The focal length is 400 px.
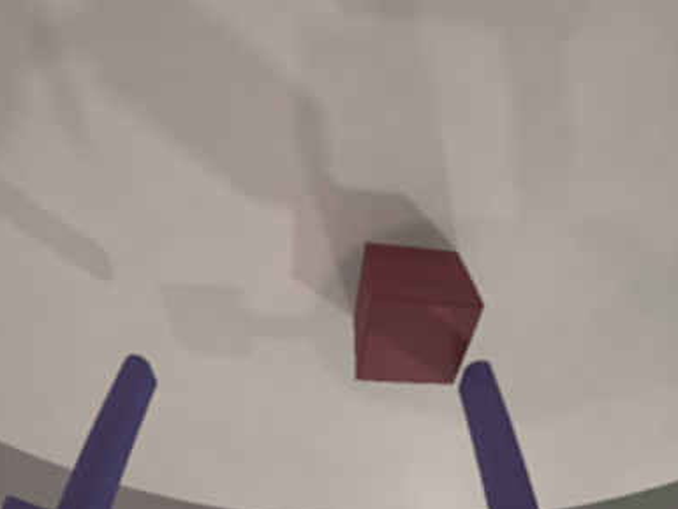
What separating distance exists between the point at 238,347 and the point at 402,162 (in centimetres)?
10.2

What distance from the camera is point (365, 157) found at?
0.124 m

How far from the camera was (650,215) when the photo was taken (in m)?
0.131

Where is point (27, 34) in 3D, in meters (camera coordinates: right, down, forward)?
(-0.111, -0.081, 0.097)

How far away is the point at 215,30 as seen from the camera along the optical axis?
103 millimetres

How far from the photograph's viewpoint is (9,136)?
11.5 centimetres

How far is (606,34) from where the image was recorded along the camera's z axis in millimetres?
99

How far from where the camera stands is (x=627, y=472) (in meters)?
0.243

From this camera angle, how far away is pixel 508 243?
0.454 feet

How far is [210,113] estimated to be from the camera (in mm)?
116

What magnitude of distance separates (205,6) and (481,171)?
0.337 ft

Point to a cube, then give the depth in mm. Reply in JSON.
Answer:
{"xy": [412, 314], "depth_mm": 111}

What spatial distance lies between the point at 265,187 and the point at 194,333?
0.243 ft

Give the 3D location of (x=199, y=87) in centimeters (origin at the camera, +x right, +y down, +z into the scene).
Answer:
(-4.3, -5.3, 11.2)

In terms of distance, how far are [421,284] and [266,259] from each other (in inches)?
2.25
